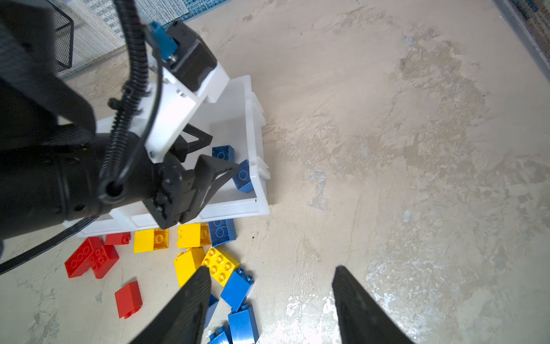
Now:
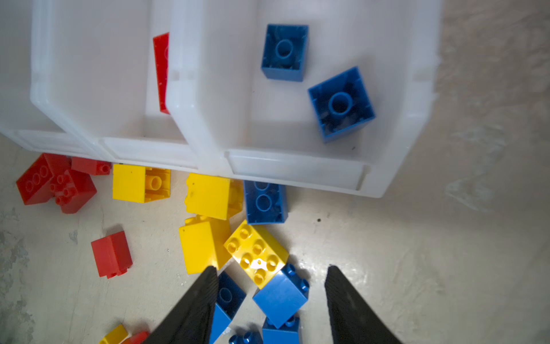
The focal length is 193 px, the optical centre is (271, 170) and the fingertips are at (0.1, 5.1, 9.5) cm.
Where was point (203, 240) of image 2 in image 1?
[188, 264]
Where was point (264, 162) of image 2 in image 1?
[214, 209]
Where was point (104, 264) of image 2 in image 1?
[123, 306]
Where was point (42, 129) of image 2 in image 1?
[95, 220]
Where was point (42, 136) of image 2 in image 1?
[93, 225]
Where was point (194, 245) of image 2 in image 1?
[183, 268]
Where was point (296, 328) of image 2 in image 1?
[247, 309]
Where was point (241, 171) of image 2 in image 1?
[205, 216]
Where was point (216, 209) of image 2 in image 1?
[194, 241]
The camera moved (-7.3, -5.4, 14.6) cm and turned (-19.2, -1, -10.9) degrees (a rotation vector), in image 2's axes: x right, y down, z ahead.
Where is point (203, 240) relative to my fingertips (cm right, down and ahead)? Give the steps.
Same point in image 1: (188, 264)
Lens distortion: small, but non-square pixels can throw off triangulation
Estimated depth ≈ 16.5 cm
Right of the camera ≈ -5.8 cm
Down from the camera ≈ 5.6 cm
From the fingertips = (right, down, depth) - fingertips = (-5.8, 5.6, 16.5) - (0.1, 5.1, 9.5) = (-5.9, 0.5, 7.0) cm
Is that point where the fingertips would close? no
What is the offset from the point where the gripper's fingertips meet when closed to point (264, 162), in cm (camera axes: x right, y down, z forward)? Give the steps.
Same point in image 1: (214, 209)
Lens distortion: small
With the camera's turn undone = (214, 209) rotated by (19.2, 1, 10.9) degrees = (218, 133)
Shift in x = 218 - 264 = -46 px
Pixels from centre = 218 - 271 = -53 px
Depth = (focal length · move right - pixels from centre · move ahead) / shift = (193 · (-7.3) - (-53) · 14.6) / (-46) = (-1408.9 - (-773.8)) / (-46) = -635.1 / (-46) = 13.8 cm
Right of the camera = (x - centre x) · depth / focal length = (264 - 271) · 13.8 / 193 = -0.5 cm
Down from the camera = (y - centre y) · depth / focal length = (162 - 170) · 13.8 / 193 = -0.6 cm
From the fingertips = (right, down, depth) - fingertips = (-0.5, -0.6, 13.8) - (0.1, 5.1, 9.5) = (-0.6, -5.7, 4.3) cm
Is that point where the fingertips would close? no
